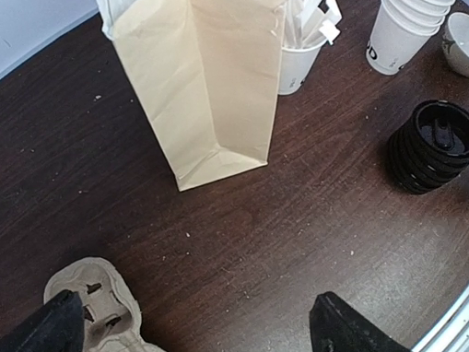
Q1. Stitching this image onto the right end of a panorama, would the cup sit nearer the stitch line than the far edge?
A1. no

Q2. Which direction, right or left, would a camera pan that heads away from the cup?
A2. left

